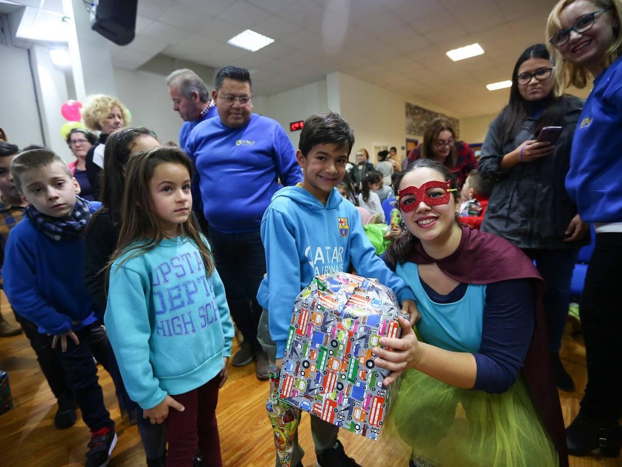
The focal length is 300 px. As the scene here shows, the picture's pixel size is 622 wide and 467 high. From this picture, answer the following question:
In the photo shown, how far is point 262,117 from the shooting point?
6.91 ft

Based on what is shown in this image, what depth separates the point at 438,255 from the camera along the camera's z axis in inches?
45.7

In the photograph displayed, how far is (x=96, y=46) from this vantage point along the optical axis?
3.75 meters

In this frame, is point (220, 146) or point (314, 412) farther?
point (220, 146)

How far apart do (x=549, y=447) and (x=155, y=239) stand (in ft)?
5.19

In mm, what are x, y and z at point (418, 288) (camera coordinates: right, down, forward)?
(417, 215, 1184)

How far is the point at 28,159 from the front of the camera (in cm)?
141

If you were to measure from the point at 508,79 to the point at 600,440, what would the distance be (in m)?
11.3

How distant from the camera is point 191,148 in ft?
7.23

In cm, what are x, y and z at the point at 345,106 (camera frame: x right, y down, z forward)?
(97, -354, 845)

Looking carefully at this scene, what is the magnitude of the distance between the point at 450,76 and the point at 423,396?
10.2 metres

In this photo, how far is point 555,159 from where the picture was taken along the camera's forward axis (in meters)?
1.67

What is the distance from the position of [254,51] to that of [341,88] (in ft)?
8.62

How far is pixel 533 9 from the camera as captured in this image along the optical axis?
5.58 meters

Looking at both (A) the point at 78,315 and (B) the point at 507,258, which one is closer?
(B) the point at 507,258

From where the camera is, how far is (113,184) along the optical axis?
4.13 feet

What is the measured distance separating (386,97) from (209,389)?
10637 millimetres

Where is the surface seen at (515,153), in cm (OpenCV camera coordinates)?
(115, -45, 172)

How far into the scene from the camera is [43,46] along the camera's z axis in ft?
7.55

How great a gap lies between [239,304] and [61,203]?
1.32 metres

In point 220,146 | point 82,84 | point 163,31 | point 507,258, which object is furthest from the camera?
point 163,31

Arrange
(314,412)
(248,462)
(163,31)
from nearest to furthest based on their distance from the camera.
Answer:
(314,412)
(248,462)
(163,31)
